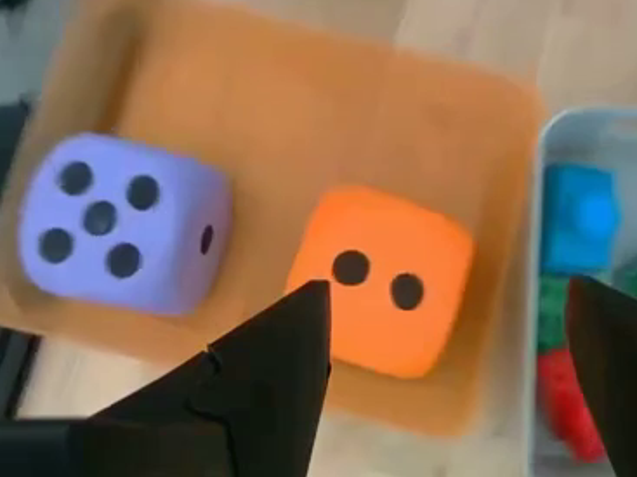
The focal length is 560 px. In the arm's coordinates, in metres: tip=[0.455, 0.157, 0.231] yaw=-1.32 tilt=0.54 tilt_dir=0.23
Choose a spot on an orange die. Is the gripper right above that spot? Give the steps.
Orange die: at (375, 283)
Spot straight below the gripper: (412, 303)
Offset right in the image ≈ -0.016 m
Offset up in the image ≈ 0.008 m
Image right, in the arm's axes = (cos(yaw), sin(yaw)) = (cos(-1.32), sin(-1.32)) = (0.248, -0.969)
Image up, in the arm's axes = (-sin(yaw), cos(yaw)) = (0.969, 0.248)
Move = offset right × image right + offset up × image up = -0.016 × (0.248, -0.969) + 0.008 × (0.969, 0.248) = (0.004, 0.017) m
Goal = tip + move = (0.455, 0.157) + (0.004, 0.017) = (0.459, 0.174) m
Length of the move = √(0.004² + 0.017²) = 0.017 m
Lined up (within 0.02 m)? 0.017 < 0.02, so yes
